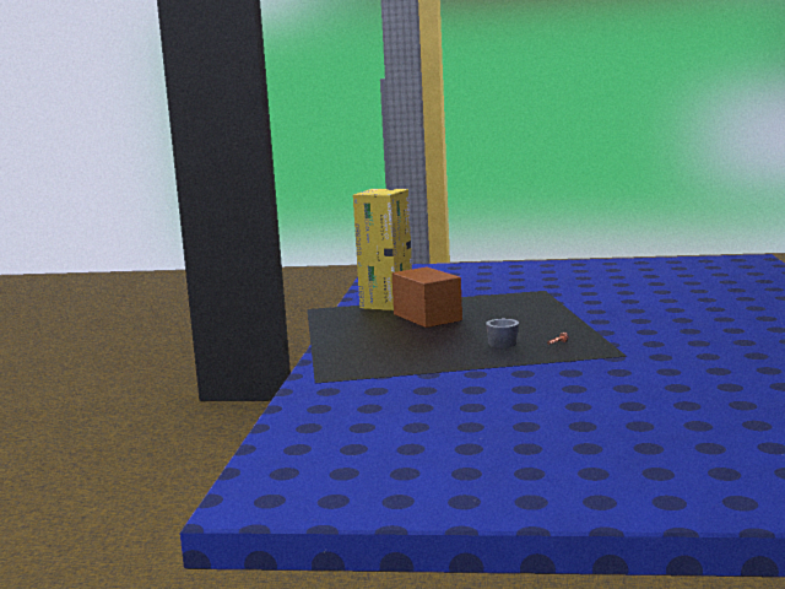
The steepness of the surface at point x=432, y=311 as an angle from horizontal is 90 deg.
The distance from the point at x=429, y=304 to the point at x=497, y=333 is 116 millimeters.
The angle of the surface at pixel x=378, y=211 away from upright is 0 deg.
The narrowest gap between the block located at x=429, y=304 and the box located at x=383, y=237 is 13 millimeters.
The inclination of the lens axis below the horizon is 13 deg.
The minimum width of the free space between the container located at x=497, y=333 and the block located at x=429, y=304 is 88 millimeters.
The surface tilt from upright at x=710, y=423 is 90 deg.
